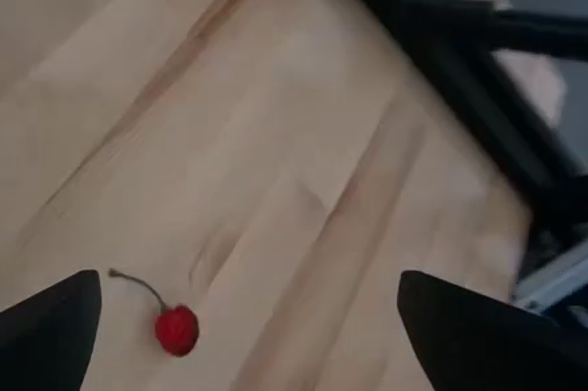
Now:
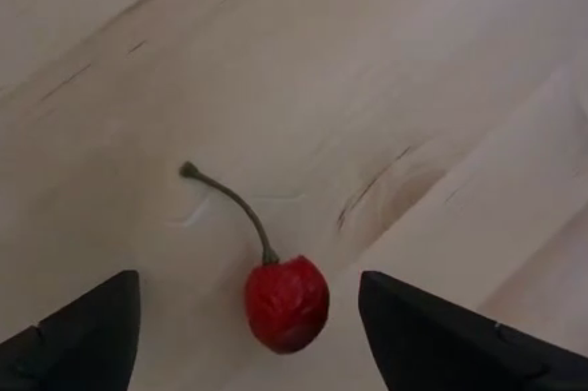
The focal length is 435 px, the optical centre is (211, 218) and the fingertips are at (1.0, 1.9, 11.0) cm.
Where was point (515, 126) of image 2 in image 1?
[268, 205]
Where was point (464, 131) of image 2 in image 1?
[242, 213]
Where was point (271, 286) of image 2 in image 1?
[167, 322]
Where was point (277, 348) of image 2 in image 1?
[176, 354]
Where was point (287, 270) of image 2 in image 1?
[174, 313]
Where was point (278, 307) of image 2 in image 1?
[173, 333]
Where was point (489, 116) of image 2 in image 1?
[253, 203]
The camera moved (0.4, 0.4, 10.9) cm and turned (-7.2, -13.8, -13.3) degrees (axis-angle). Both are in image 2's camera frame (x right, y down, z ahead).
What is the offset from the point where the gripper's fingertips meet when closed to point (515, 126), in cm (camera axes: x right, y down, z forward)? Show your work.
In image 1: (268, 205)
Lens distortion: small
With the camera's turn undone = (268, 205) rotated by (7.2, 13.8, 13.3) degrees = (389, 175)
Shift in x = 389 − 515 = -126 px
Pixels from centre = 389 − 211 = 178 px
Depth = (focal length × move right − pixels from centre × move ahead) / shift = (435 × 0.4 − 178 × 10.9) / (-126) = (174 − 1940.2) / (-126) = -1766.2 / (-126) = 14.0 cm
Right of the camera = (x − centre x) × depth / focal length = (515 − 211) × 14.0 / 435 = 9.8 cm
Down from the camera = (y − centre y) × depth / focal length = (126 − 218) × 14.0 / 435 = -3.0 cm
From the fingertips = (right, down, depth) − fingertips = (9.8, -3.0, 14.0) − (1.0, 1.9, 11.0) = (8.8, -4.9, 3.0) cm
Between the fingers? no
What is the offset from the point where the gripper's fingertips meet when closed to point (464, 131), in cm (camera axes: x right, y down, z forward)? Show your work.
In image 1: (242, 213)
Lens distortion: small
With the camera's turn undone = (242, 213) rotated by (7.2, 13.8, 13.3) degrees = (358, 177)
Shift in x = 358 − 464 = -106 px
Pixels from centre = 358 − 211 = 147 px
Depth = (focal length × move right − pixels from centre × move ahead) / shift = (435 × 0.4 − 147 × 10.9) / (-106) = (174 − 1602.3) / (-106) = -1428.3 / (-106) = 13.5 cm
Right of the camera ≈ 8.0 cm
Down from the camera ≈ -2.8 cm
From the fingertips = (right, down, depth) − fingertips = (8.0, -2.8, 13.5) − (1.0, 1.9, 11.0) = (7.0, -4.7, 2.5) cm
Between the fingers? no
